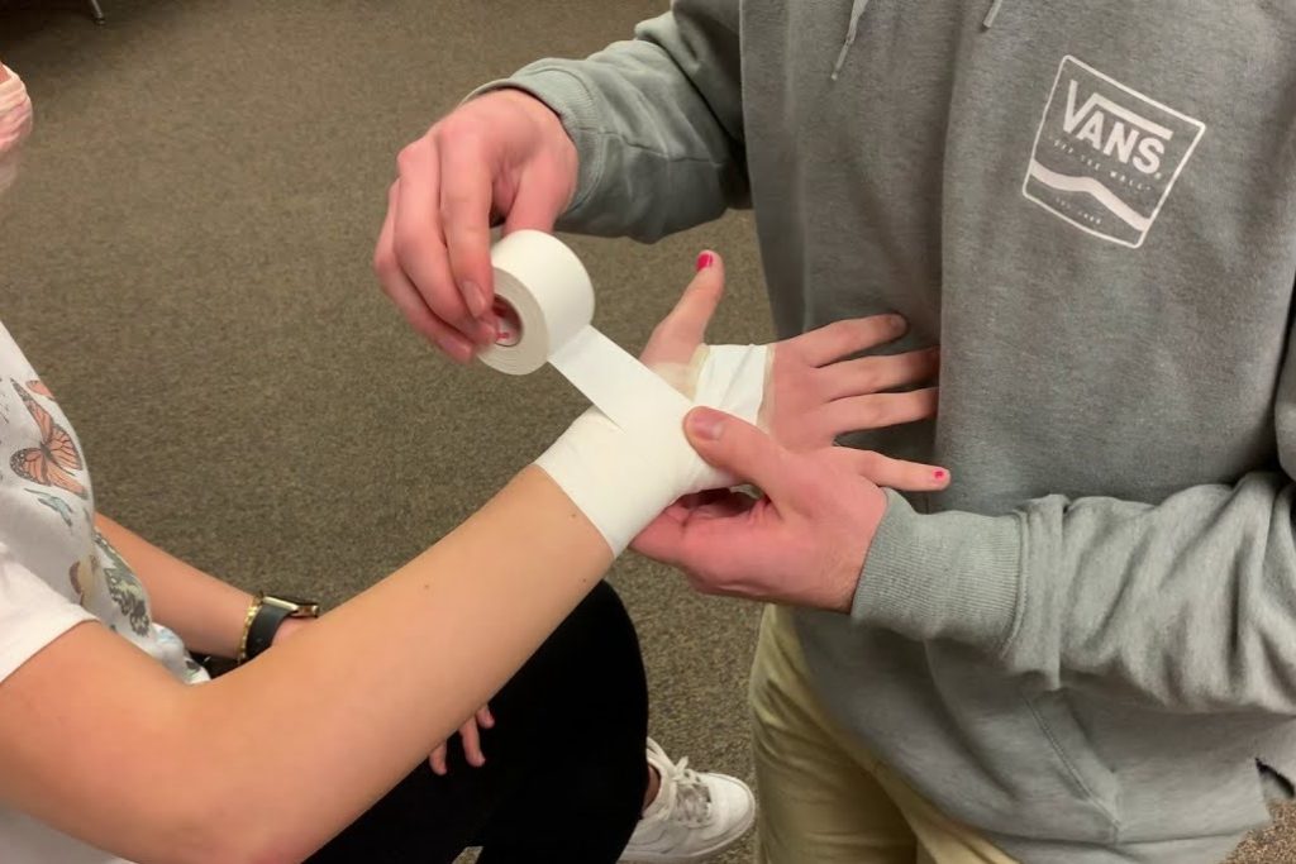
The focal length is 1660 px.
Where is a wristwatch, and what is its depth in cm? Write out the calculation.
Pixel: (270, 623)
Edge pixels: (234, 658), (313, 600)
Size in pixels = sqrt((313 - 234)**2 + (658 - 600)**2) = 98 px
Real size ~ 5.5 cm
Distance from the camera = focal length * real size / size in pixels = 1660 * 5.5 / 98 = 93.2 cm
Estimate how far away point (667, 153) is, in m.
0.852
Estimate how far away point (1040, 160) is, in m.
0.659
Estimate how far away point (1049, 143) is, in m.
0.654
